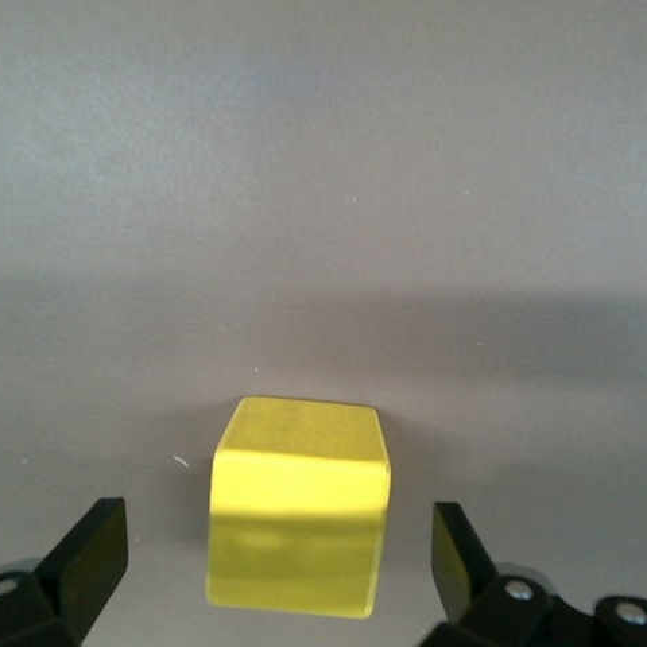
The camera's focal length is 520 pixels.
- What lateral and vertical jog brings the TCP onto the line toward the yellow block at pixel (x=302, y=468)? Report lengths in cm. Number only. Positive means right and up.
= (0.6, 2.3)
